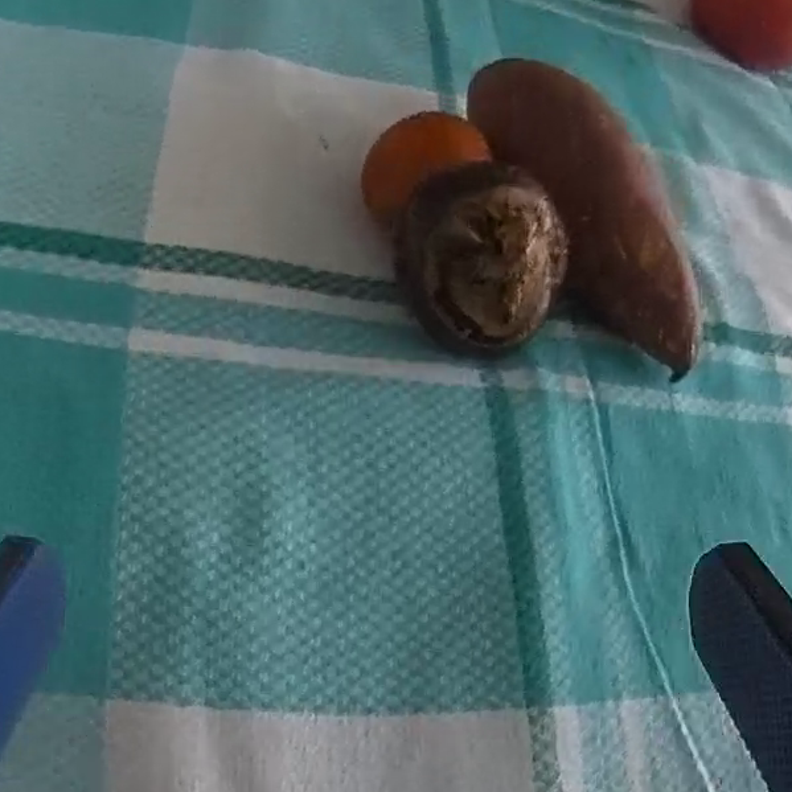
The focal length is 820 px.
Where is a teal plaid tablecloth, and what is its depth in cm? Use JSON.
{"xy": [253, 451], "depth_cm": 15.9}
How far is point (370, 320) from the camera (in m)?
0.187
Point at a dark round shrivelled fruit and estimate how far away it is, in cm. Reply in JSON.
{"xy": [488, 255], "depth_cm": 17.0}
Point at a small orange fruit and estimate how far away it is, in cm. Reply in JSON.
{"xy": [409, 156], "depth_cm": 18.8}
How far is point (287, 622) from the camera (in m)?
0.142
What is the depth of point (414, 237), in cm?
17.3
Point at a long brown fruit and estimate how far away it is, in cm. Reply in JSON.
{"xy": [587, 200], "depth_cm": 19.3}
